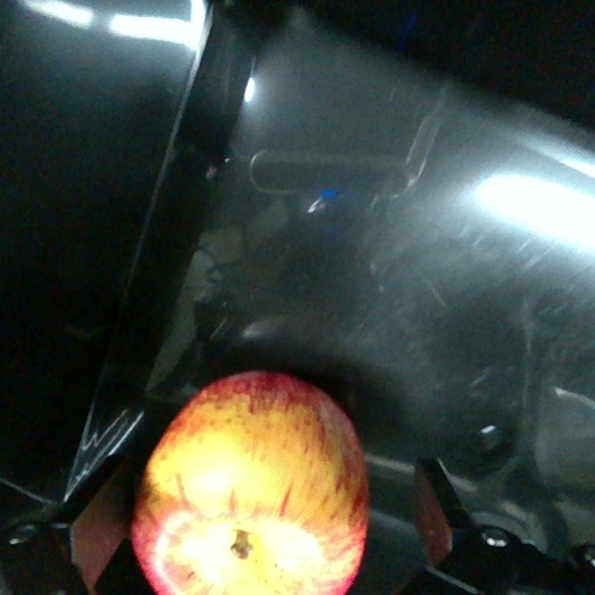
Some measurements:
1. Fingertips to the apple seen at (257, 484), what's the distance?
Around 37 mm to the apple seen at (257, 484).
